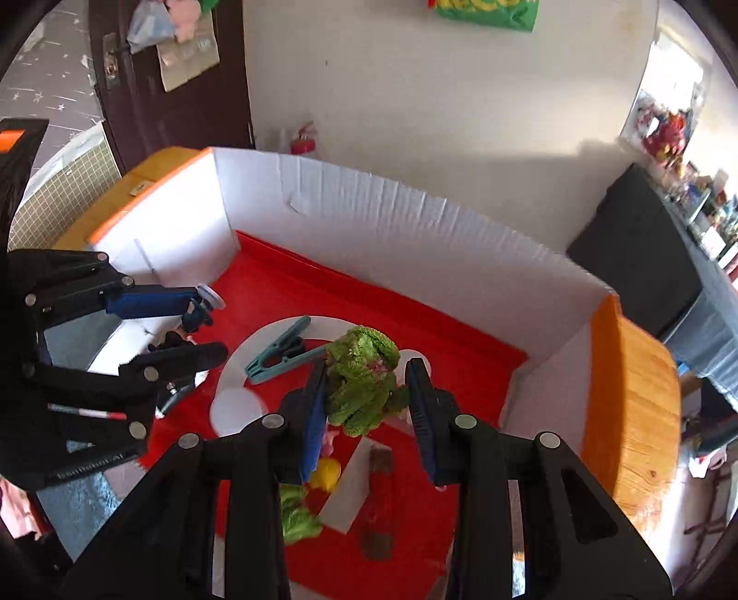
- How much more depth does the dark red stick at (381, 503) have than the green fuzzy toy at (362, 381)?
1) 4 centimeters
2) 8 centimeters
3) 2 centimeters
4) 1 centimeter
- 1)
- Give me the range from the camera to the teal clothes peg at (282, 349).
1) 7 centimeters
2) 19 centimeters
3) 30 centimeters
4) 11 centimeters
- 2)
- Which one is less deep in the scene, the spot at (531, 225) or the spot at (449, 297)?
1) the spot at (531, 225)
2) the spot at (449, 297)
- 2)
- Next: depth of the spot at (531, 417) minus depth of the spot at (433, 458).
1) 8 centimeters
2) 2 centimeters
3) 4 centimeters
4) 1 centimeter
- 1)
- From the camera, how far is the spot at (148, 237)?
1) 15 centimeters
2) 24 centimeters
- 1)
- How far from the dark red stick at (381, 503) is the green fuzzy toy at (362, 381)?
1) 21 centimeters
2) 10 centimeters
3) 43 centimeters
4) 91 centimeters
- 2)
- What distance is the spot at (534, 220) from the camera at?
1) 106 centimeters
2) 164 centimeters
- 1)
